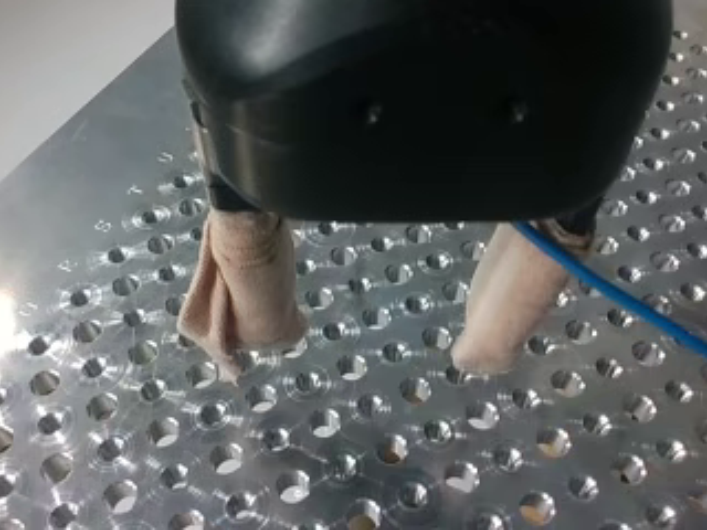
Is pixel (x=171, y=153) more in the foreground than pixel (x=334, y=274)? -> no
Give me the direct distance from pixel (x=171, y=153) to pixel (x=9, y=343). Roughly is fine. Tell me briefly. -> They're about 96 millimetres apart.
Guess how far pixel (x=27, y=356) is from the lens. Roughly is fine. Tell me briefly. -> Pixel (x=27, y=356) sits about 203 millimetres away.
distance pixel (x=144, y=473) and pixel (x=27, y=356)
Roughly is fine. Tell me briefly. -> roughly 56 millimetres
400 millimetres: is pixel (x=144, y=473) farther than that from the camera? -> no
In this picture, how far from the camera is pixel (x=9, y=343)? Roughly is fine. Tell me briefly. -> The camera is 206 millimetres from pixel (x=9, y=343).
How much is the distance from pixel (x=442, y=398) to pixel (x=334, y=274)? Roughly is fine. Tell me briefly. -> My estimate is 57 millimetres.
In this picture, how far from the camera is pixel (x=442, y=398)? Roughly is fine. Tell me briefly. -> 194 millimetres from the camera.
